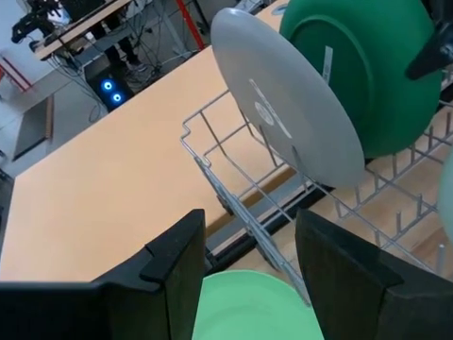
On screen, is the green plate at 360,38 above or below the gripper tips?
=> above
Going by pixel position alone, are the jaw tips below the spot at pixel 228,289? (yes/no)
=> no
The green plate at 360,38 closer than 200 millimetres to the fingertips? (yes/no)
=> no
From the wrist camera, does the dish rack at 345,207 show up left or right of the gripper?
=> right
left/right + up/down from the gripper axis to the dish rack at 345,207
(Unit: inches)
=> 6.9 inches right / 5.5 inches down
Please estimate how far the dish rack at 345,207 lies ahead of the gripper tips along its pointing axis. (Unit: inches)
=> 11.7 inches
